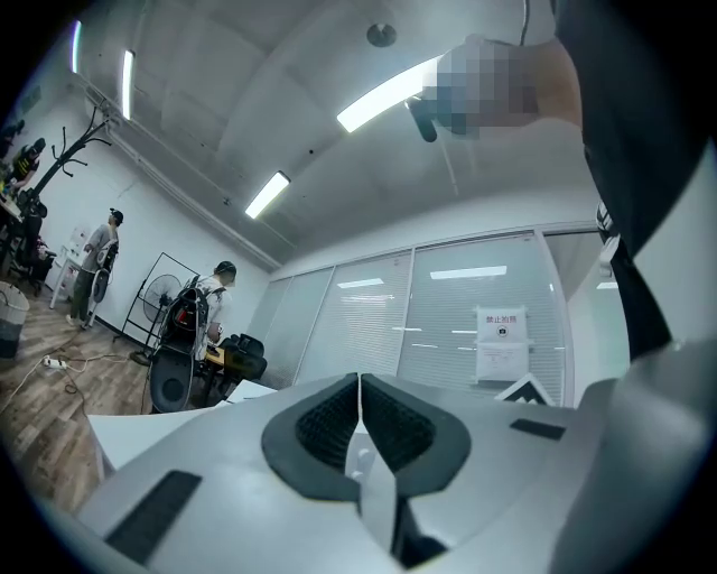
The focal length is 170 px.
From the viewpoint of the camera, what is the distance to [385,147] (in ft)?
6.55

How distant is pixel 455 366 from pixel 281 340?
2.45 meters

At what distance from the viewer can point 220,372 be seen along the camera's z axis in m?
2.63

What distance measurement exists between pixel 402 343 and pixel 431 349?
254 millimetres

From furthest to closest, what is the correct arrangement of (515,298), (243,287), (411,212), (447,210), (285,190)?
(243,287), (285,190), (411,212), (447,210), (515,298)

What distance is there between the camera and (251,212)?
2667mm

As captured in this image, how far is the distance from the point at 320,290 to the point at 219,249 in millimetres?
3021

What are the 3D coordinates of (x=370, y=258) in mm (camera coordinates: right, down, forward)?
(147, -376, 2135)

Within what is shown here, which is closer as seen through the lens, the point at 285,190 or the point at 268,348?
the point at 268,348

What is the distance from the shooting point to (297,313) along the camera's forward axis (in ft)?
8.46

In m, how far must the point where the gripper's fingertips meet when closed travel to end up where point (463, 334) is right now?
1.31

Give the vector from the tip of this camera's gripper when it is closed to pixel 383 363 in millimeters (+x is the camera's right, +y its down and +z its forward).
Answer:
(208, 608, 1276)

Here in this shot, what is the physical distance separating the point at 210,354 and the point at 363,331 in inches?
87.20

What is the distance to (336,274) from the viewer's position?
243.1cm

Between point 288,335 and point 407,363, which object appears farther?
point 288,335

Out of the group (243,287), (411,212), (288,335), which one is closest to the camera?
(411,212)

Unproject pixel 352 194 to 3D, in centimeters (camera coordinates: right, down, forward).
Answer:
(-11.7, -170.1, 284.7)

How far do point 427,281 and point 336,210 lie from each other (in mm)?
2573

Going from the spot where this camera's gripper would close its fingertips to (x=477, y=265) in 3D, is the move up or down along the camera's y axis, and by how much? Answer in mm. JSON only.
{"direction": "up", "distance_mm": 249}

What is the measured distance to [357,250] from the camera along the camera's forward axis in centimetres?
238.7

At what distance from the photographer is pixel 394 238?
2060 millimetres

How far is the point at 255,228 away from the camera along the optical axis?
3738mm

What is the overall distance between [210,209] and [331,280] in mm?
3431

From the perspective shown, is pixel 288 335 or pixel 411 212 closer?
pixel 411 212

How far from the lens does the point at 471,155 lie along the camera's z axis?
65.52 inches

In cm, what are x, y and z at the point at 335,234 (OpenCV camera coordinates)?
(-43.5, -99.2, 306.5)

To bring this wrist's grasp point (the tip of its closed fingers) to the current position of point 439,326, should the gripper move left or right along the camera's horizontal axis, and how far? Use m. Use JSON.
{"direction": "right", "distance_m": 0.641}
